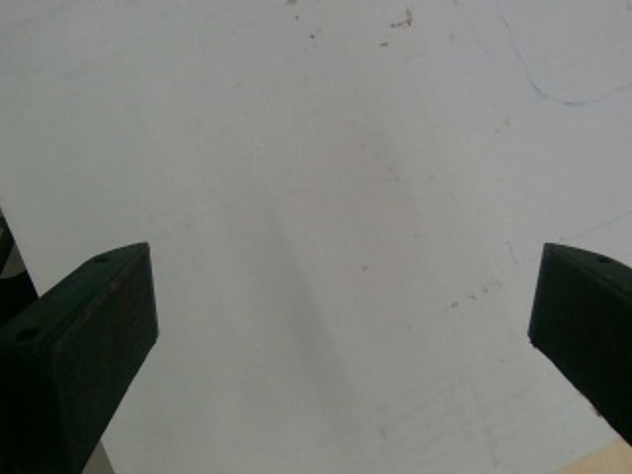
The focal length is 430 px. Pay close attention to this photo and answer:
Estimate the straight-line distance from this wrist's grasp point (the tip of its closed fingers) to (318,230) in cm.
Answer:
12.6

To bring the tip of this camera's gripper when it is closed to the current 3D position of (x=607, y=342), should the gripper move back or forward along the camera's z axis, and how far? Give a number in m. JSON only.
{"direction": "back", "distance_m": 0.035}

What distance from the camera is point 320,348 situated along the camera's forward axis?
0.782 feet

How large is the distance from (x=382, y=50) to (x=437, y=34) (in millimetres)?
35

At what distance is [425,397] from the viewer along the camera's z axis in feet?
0.81

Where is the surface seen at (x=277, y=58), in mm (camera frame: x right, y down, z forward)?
(-21, -99, 236)

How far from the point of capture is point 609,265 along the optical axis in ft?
0.28

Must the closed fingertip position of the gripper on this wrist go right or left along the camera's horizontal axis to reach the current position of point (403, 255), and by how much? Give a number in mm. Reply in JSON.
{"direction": "right", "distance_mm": 45}

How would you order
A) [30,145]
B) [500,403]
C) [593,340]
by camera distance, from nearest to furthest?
[593,340]
[30,145]
[500,403]

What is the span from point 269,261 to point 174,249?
0.167ft

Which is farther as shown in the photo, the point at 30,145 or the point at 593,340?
the point at 30,145

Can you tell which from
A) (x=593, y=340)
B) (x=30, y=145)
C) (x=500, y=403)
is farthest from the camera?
(x=500, y=403)

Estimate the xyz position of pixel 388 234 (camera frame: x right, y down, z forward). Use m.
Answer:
(0.041, -0.002, 0.245)

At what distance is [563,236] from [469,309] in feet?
0.24

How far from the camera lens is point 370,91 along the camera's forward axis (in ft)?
0.80

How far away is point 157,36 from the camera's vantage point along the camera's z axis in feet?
0.74

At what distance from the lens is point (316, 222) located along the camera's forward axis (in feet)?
0.78

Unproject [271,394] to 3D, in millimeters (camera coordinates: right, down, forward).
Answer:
(-24, 86, 234)

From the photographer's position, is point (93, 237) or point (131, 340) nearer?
point (131, 340)

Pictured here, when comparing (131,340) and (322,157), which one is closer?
(131,340)

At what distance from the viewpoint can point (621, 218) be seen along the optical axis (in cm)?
26.7

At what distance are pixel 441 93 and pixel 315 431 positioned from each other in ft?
0.67

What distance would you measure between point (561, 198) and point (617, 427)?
0.703 ft

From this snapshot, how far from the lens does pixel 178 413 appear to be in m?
0.23

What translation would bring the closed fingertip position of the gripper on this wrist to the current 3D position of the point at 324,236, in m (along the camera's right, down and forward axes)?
(0.000, -0.007, 0.126)

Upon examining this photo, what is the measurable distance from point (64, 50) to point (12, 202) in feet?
0.28

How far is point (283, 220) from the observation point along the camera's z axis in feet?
0.77
